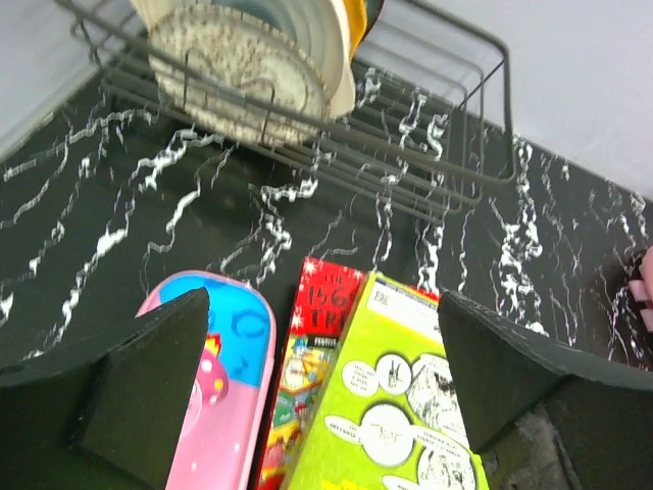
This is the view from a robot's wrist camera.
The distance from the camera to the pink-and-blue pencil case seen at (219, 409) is 248 millimetres.
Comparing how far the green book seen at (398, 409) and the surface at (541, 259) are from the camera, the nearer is the green book seen at (398, 409).
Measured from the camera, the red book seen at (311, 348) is 293 millimetres away.
